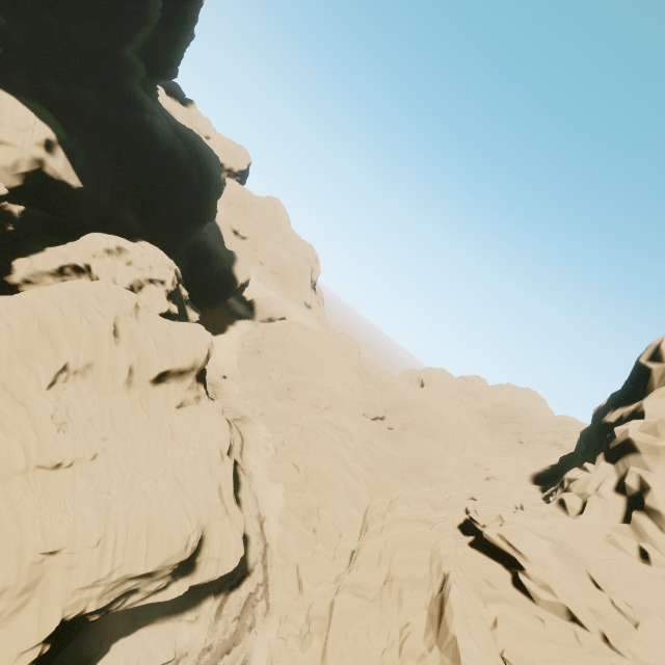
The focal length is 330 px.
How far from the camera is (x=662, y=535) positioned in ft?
41.0

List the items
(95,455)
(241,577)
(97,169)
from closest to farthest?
(95,455)
(241,577)
(97,169)

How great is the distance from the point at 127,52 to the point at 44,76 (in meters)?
11.3

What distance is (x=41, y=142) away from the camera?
34594 mm

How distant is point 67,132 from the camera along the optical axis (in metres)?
38.7

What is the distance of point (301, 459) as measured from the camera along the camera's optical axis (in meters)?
38.7

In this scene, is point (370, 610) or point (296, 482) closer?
point (370, 610)

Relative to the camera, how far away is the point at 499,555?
1530 cm

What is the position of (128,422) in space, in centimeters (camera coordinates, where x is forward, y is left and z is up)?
(2244, 1378, -607)

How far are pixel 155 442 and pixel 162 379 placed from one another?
5512 mm

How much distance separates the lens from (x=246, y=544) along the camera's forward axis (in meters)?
29.2

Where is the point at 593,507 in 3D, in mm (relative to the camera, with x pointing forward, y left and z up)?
(14414, -11329, -7590)

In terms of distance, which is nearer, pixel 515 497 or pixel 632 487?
pixel 632 487

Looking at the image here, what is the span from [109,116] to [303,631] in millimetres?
59347

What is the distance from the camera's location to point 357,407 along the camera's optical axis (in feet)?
151

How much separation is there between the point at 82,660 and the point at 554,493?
87.7 feet

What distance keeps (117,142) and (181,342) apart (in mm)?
36517

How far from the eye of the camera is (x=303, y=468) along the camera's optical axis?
3756 cm

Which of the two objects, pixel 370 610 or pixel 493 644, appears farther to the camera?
pixel 370 610

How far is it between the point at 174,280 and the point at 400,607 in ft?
150

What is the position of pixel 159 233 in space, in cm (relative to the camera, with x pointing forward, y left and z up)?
(5391, 2805, 1609)

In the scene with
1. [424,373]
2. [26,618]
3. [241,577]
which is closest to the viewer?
[26,618]

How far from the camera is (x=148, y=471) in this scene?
67.6 ft
